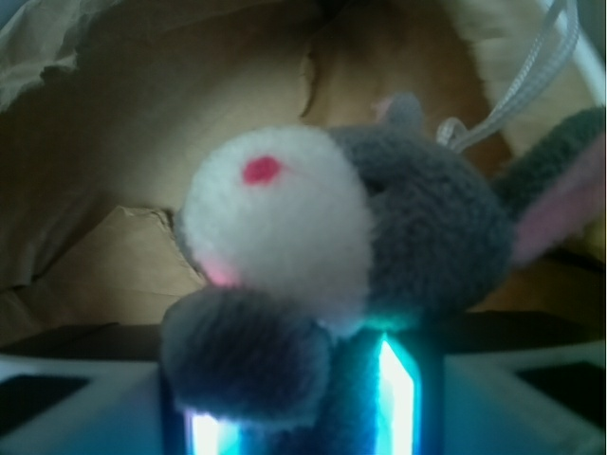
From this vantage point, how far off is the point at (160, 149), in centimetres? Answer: Somewhere near 17.2 cm.
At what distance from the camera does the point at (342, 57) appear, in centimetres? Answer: 16.1 cm from the camera.
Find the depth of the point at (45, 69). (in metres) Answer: 0.169 m.
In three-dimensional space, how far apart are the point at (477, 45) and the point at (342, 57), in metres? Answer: About 0.066 m apart.
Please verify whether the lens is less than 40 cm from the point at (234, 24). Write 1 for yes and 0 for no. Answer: 1
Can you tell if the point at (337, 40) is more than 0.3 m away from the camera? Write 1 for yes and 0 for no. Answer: 0
